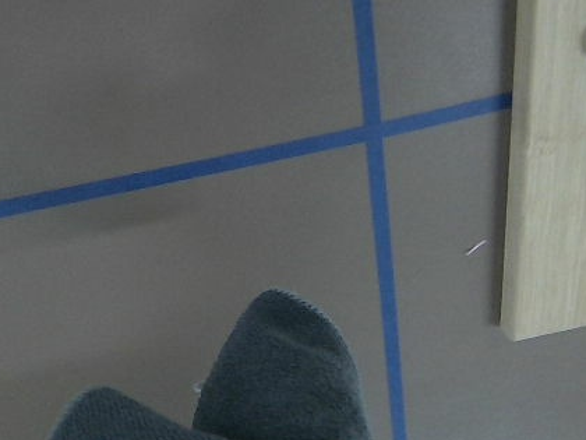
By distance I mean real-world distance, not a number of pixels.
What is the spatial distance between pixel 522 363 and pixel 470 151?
18.1cm

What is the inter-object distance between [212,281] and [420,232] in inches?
5.14

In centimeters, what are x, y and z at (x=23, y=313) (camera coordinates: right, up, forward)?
(-15.6, -5.4, 36.8)

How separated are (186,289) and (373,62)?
170mm

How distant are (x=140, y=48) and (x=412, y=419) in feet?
1.074

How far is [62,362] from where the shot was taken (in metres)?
0.391

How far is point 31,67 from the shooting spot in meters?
0.304

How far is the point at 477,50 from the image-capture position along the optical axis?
14.04 inches

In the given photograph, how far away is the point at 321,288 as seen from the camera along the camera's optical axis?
0.409 metres

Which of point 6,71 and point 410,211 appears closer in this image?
point 6,71

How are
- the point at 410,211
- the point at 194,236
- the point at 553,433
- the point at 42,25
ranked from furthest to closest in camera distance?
the point at 553,433
the point at 410,211
the point at 194,236
the point at 42,25

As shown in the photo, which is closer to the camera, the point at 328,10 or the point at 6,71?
the point at 6,71

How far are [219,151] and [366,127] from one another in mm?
83

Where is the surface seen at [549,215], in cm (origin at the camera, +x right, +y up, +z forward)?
(15.3, 0.3, 40.3)

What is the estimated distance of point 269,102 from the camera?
342mm

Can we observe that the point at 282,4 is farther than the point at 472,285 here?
No

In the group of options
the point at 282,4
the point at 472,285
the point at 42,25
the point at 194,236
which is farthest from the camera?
the point at 472,285

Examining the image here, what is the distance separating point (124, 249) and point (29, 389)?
0.113 metres

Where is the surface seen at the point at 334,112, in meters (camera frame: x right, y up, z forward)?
(0.022, 0.059, 0.354)

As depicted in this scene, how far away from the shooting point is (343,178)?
375mm

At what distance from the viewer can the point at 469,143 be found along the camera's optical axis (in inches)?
15.10

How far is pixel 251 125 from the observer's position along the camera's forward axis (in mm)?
346

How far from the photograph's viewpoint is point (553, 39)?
0.346 m
